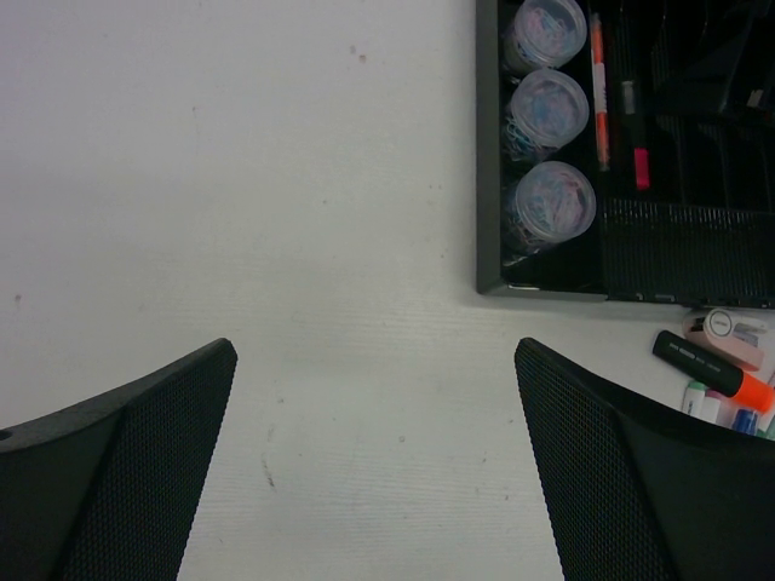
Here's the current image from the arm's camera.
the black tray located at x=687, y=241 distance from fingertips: 364 mm
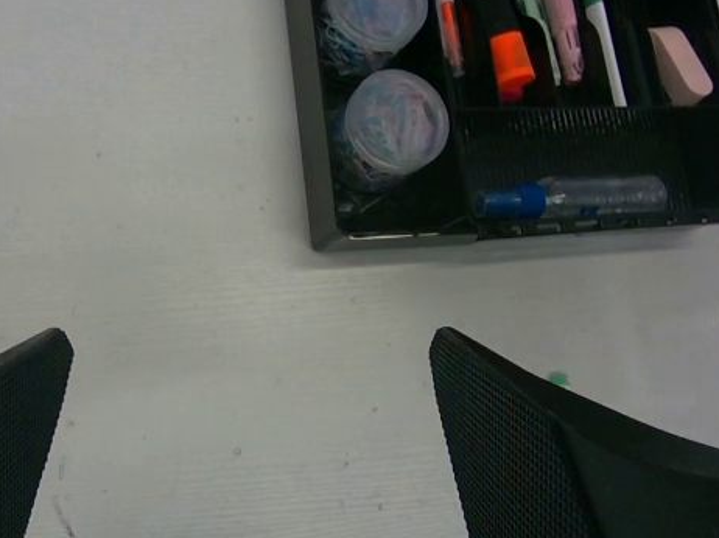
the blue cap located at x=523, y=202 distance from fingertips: 289 mm
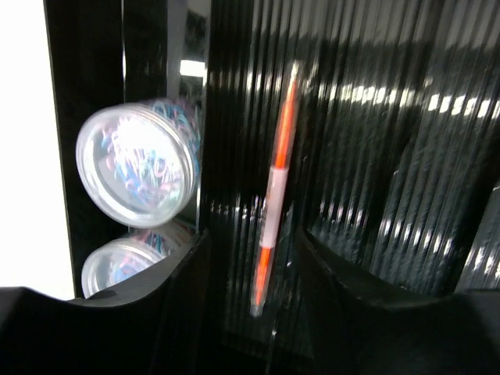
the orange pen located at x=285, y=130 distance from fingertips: 52 mm
